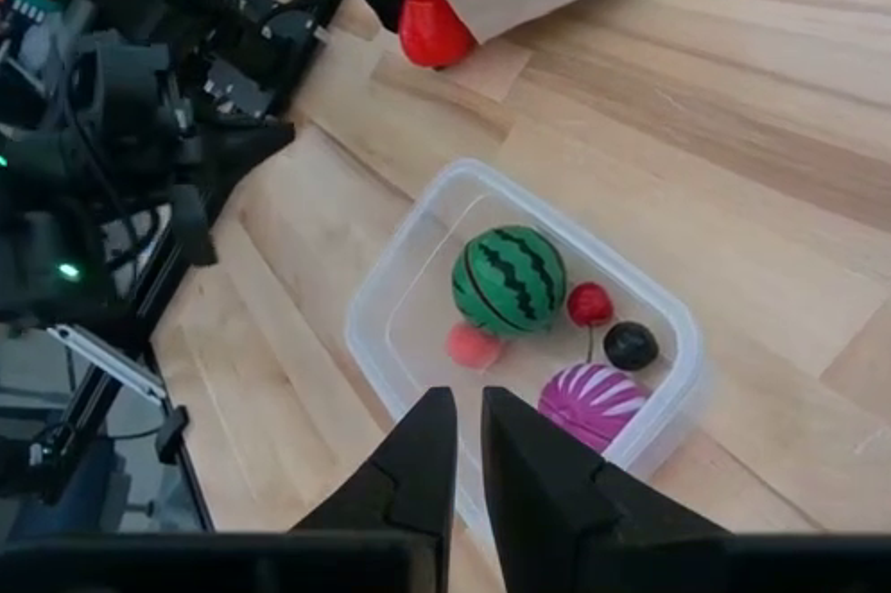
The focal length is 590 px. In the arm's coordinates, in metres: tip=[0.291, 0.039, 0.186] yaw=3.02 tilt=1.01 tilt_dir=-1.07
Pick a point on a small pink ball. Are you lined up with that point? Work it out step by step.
Small pink ball: pixel (472, 344)
Going straight down, the gripper lands at: (770, 489)
Error right in the image ≈ -0.130 m
Error up in the image ≈ 0.087 m
Image right, in the arm's axes = (cos(yaw), sin(yaw)) = (cos(3.02), sin(3.02)) = (-0.993, 0.121)
Image up, in the arm's axes = (-sin(yaw), cos(yaw)) = (-0.121, -0.993)
Move = error right · image right + error up · image up = -0.130 · (-0.993, 0.121) + 0.087 · (-0.121, -0.993) = (0.119, -0.102) m
Goal = tip + move = (0.291, 0.039) + (0.119, -0.102) = (0.410, -0.063) m
Distance to move = √(0.119² + (-0.102)²) = 0.157 m
Lined up (within 0.02 m)? 0.157 ≥ 0.02, so no
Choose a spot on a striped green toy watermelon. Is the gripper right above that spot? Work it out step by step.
Striped green toy watermelon: pixel (508, 276)
Going straight down, the gripper lands at: (770, 489)
Error right in the image ≈ -0.081 m
Error up in the image ≈ 0.103 m
Image right, in the arm's axes = (cos(yaw), sin(yaw)) = (cos(3.02), sin(3.02)) = (-0.993, 0.121)
Image up, in the arm's axes = (-sin(yaw), cos(yaw)) = (-0.121, -0.993)
Move = error right · image right + error up · image up = -0.081 · (-0.993, 0.121) + 0.103 · (-0.121, -0.993) = (0.068, -0.112) m
Goal = tip + move = (0.291, 0.039) + (0.068, -0.112) = (0.359, -0.073) m
Distance to move = √(0.068² + (-0.112)²) = 0.131 m
Lined up (within 0.02 m)? 0.131 ≥ 0.02, so no
